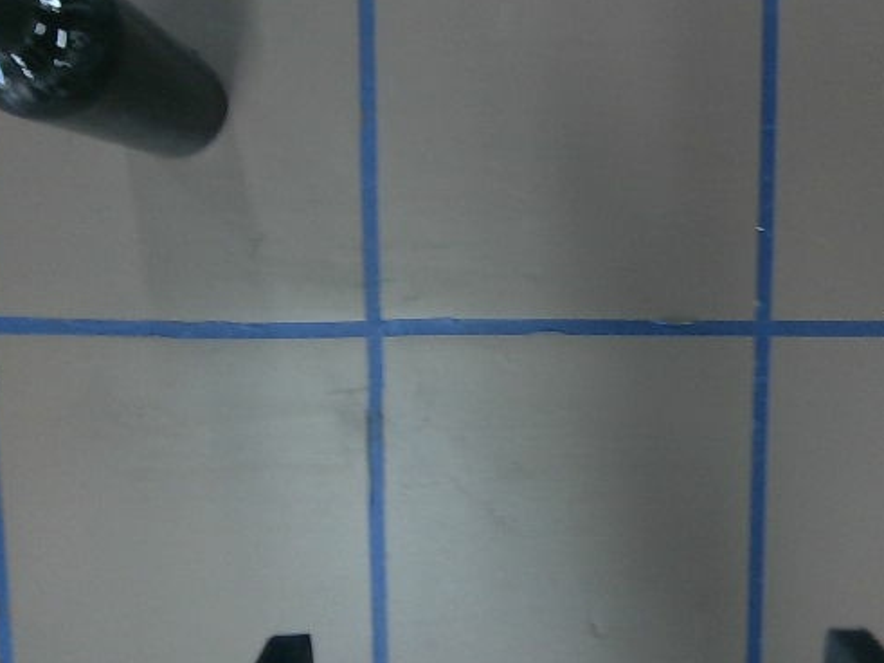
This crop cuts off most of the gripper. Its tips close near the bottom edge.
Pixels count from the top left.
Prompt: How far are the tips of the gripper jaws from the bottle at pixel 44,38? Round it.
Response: 31 centimetres

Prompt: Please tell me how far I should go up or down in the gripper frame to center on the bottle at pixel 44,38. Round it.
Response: up by 16 centimetres

